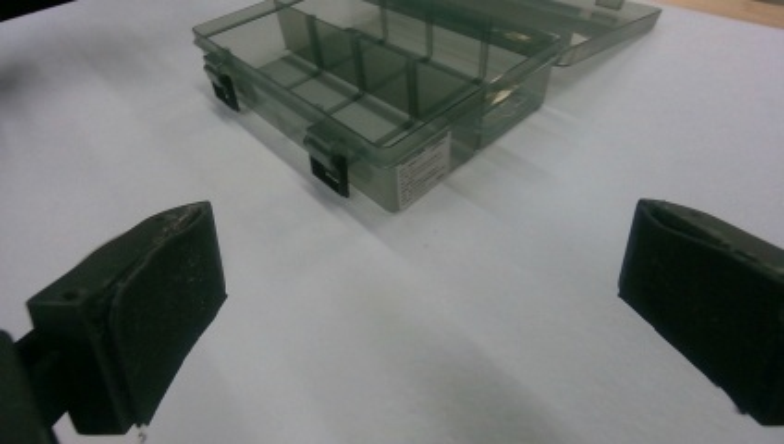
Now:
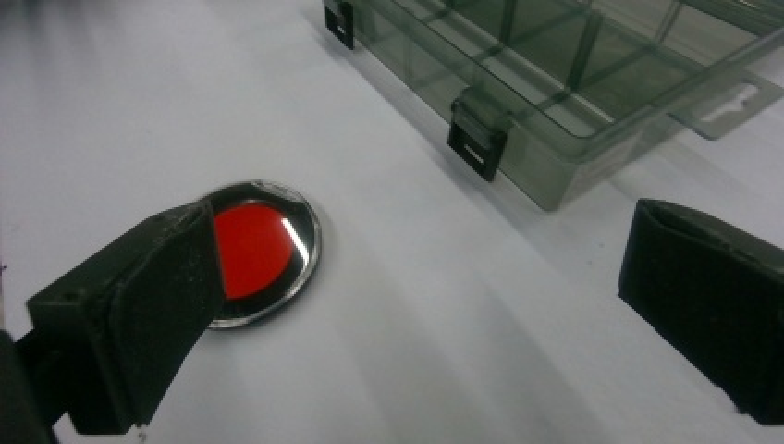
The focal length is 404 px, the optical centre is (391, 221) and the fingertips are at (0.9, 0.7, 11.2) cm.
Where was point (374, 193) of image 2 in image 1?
[254, 222]
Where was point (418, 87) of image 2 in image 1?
[293, 134]
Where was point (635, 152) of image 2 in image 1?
[457, 156]
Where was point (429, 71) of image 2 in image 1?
[296, 119]
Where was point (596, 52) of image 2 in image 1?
[427, 87]
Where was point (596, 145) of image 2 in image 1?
[400, 151]
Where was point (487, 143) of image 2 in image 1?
[330, 166]
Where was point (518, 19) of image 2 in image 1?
[369, 70]
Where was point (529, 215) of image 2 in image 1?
[380, 218]
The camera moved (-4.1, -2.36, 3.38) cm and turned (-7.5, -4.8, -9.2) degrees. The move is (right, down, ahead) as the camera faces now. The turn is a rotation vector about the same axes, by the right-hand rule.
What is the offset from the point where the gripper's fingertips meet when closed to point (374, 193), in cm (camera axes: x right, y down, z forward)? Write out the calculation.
In image 1: (254, 222)
Lens distortion: small
With the camera's turn undone = (254, 222) rotated by (7.5, 4.8, 9.2) degrees = (295, 151)
Disparity in x = 295 - 374 = -79 px
Pixels from centre = 295 - 391 = -96 px
Depth = (focal length * move right - pixels from centre * move ahead) / disparity = (404 * (-4.1) - (-96) * 3.38) / (-79) = (-1656.4 - (-324.48)) / (-79) = -1331.92 / (-79) = 16.9 cm
Right of the camera = (x - centre x) * depth / focal length = (374 - 391) * 16.9 / 404 = -0.7 cm
Down from the camera = (y - centre y) * depth / focal length = (193 - 221) * 16.9 / 404 = -1.2 cm
From the fingertips = (right, down, depth) - fingertips = (-0.7, -1.2, 16.9) - (0.9, 0.7, 11.2) = (-1.6, -1.9, 5.7) cm
Is that point where the fingertips would close? no
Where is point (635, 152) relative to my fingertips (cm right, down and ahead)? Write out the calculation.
In image 1: (457, 156)
Lens distortion: small
With the camera's turn undone = (457, 156) rotated by (7.5, 4.8, 9.2) degrees = (509, 114)
Disparity in x = 509 - 635 = -126 px
Pixels from centre = 509 - 391 = 118 px
Depth = (focal length * move right - pixels from centre * move ahead) / disparity = (404 * (-4.1) - 118 * 3.38) / (-126) = (-1656.4 - 398.84) / (-126) = -2055.24 / (-126) = 16.3 cm
Right of the camera = (x - centre x) * depth / focal length = (635 - 391) * 16.3 / 404 = 9.8 cm
Down from the camera = (y - centre y) * depth / focal length = (152 - 221) * 16.3 / 404 = -2.8 cm
From the fingertips = (right, down, depth) - fingertips = (9.8, -2.8, 16.3) - (0.9, 0.7, 11.2) = (8.9, -3.5, 5.1) cm
Is that point where the fingertips would close? no
